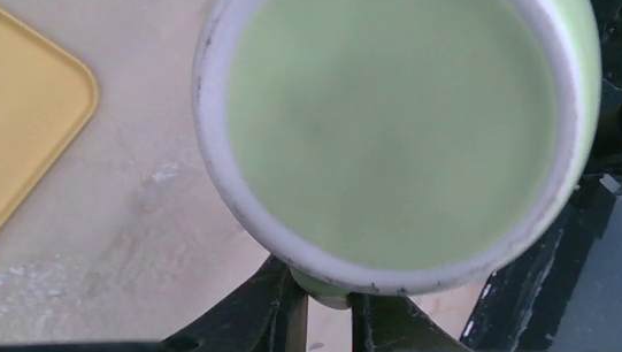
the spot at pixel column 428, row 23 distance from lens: 62 millimeters.
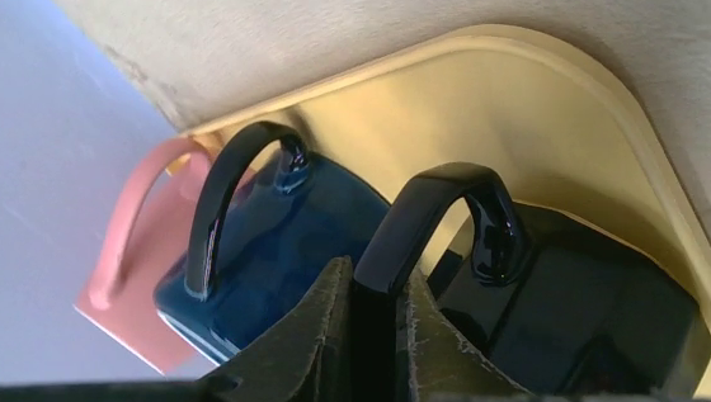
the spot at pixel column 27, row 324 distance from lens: 330 millimeters.
